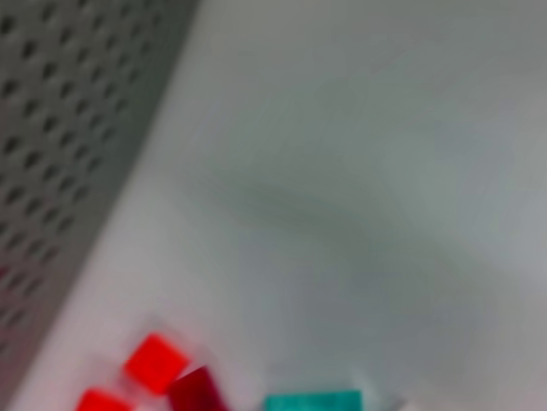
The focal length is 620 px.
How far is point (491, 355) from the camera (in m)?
0.211
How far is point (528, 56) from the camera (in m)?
0.233
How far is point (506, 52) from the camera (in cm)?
23.3
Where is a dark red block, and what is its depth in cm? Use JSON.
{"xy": [194, 396], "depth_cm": 20.1}
